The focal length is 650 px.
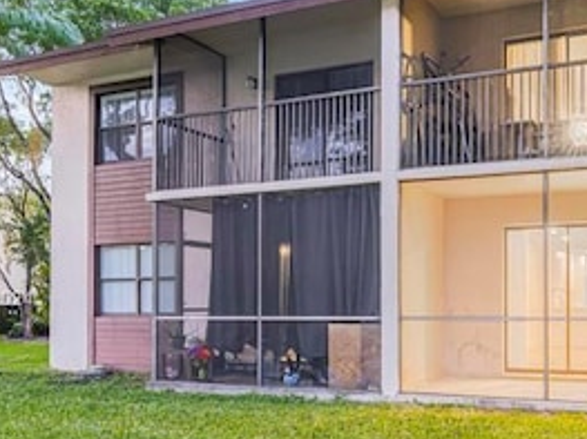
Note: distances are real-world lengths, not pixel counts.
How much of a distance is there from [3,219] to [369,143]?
18.7 metres

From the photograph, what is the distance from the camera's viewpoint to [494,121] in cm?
920

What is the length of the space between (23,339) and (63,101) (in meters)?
10.5

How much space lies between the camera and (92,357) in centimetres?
1304

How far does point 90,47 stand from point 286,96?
9.99 ft

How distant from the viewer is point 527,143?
28.6ft

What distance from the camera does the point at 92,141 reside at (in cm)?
1362

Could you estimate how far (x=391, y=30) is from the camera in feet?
28.4

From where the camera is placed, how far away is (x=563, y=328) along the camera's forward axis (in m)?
9.34

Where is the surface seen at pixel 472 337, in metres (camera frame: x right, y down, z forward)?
(2.77, 1.83, 9.64)

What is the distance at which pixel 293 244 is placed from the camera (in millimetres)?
9172

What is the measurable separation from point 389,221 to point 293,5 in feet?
10.2

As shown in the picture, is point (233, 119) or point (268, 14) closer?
point (268, 14)

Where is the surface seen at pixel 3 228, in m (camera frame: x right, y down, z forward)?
(-8.72, 0.48, 23.61)

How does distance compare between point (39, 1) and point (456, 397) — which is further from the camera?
point (39, 1)

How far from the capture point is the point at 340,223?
28.8 ft

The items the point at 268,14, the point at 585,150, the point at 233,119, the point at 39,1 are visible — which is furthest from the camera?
the point at 39,1

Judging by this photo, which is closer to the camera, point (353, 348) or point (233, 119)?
point (353, 348)

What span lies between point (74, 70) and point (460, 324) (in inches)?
319

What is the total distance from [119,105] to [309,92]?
4.17m

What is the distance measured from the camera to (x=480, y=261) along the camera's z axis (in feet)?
32.2

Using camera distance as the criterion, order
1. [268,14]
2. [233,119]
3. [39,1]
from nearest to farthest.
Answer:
[268,14] < [233,119] < [39,1]

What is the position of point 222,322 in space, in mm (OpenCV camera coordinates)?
(-946, 1521, 9860)
